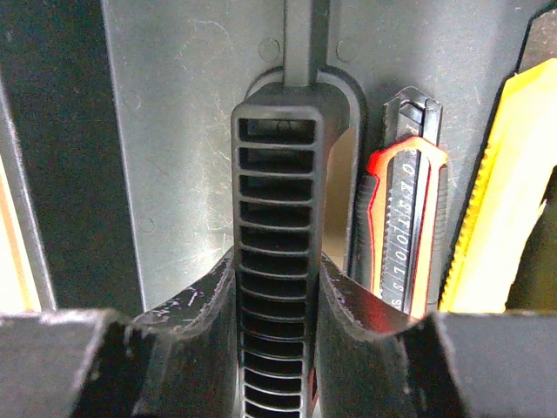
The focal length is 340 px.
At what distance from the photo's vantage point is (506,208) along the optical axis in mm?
118

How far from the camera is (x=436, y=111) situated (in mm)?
116

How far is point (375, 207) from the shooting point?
5.03 inches

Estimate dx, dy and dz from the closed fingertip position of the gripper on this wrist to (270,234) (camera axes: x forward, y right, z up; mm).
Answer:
(-45, -2, 13)

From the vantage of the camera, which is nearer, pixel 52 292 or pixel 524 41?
pixel 524 41

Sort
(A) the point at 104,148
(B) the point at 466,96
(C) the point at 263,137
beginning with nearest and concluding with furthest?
1. (C) the point at 263,137
2. (B) the point at 466,96
3. (A) the point at 104,148

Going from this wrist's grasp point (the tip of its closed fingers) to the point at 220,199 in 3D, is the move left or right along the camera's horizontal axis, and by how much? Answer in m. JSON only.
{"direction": "left", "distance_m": 0.026}

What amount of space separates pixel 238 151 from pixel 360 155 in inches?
2.18

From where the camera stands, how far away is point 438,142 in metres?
0.118

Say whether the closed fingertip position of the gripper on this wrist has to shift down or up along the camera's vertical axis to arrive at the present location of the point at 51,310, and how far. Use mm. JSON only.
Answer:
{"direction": "down", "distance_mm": 20}

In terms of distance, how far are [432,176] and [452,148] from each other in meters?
0.017

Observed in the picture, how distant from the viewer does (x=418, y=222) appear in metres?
0.126

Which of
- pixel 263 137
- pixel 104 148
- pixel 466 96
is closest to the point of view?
pixel 263 137

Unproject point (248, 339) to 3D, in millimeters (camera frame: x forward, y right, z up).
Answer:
(73, -7, -27)

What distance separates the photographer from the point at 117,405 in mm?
30

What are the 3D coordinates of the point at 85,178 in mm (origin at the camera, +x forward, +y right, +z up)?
(142, -83, 14)

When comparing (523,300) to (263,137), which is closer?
(263,137)

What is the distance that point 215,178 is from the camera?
153 millimetres

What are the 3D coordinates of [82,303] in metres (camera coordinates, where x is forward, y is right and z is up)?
(0.149, -0.088, -0.040)

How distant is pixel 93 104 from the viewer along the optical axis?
0.141 metres

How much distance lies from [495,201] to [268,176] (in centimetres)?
8.4

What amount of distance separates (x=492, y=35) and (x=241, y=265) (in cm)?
11.3

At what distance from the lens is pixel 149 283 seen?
0.588 ft

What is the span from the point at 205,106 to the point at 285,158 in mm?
63

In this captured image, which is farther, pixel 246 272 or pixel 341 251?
pixel 341 251

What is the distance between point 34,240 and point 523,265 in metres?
0.183

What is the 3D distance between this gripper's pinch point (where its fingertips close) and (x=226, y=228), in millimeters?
30
